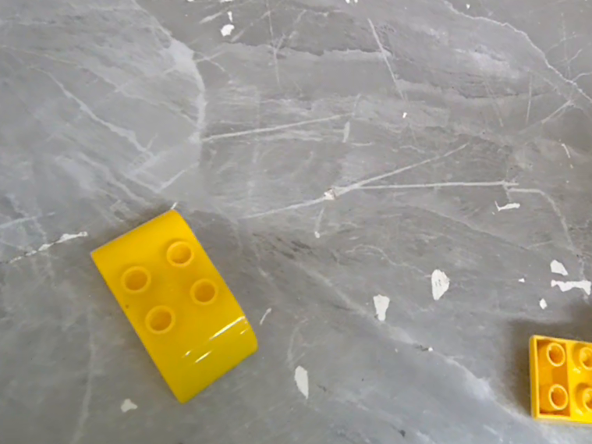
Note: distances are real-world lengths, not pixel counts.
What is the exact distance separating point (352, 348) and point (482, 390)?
0.06m

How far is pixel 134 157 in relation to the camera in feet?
0.80

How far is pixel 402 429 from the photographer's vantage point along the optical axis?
21.2 cm

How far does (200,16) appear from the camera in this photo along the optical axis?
27.4 centimetres

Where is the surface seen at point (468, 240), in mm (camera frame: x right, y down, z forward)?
(85, 9, 245)

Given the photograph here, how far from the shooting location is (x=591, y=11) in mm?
315

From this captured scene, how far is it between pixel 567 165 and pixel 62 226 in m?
0.24

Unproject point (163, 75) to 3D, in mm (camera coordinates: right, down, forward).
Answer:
(-57, -64, 260)

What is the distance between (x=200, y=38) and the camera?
0.884 feet

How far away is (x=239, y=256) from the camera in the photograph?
0.23m

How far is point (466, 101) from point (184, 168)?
0.15 meters

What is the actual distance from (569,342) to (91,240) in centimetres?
20.1

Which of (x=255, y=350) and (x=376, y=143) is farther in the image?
(x=376, y=143)

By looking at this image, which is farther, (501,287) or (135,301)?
(501,287)

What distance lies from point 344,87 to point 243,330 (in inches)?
5.03

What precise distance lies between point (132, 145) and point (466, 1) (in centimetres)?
20.3

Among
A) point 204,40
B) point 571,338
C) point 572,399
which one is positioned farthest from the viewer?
point 204,40

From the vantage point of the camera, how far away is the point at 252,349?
0.697 ft

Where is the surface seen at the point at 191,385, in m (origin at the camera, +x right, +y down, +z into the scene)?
(-0.034, 0.054, 0.206)

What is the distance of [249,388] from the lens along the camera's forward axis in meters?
0.21

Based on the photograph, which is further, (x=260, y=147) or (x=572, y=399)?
(x=260, y=147)

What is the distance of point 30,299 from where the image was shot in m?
0.22

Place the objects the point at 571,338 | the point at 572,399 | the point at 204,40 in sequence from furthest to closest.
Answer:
1. the point at 204,40
2. the point at 571,338
3. the point at 572,399
